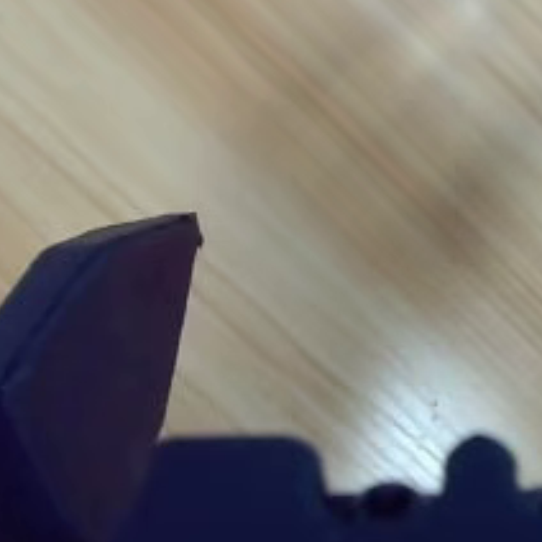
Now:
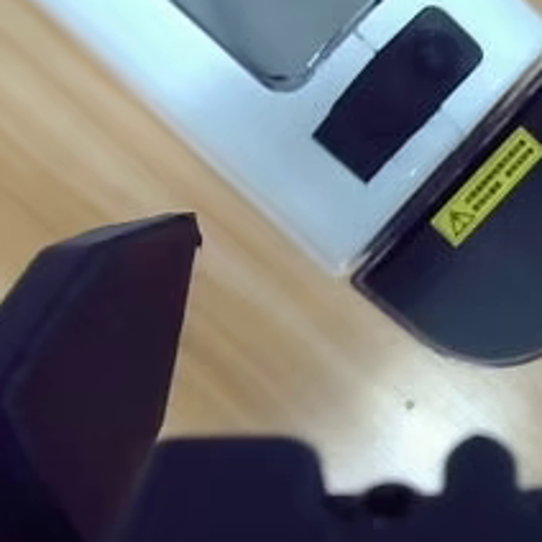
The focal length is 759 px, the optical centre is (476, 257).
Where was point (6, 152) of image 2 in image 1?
out of view
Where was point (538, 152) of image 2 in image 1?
out of view
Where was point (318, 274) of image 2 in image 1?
out of view
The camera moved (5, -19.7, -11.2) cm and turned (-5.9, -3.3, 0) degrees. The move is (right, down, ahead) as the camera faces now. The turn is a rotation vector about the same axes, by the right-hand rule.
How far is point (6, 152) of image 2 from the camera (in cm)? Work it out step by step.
In image 1: out of view, so can't triangulate
Depth ≈ 39.4 cm
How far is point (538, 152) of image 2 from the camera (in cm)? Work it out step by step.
In image 1: out of view, so can't triangulate
Depth ≈ 25.6 cm
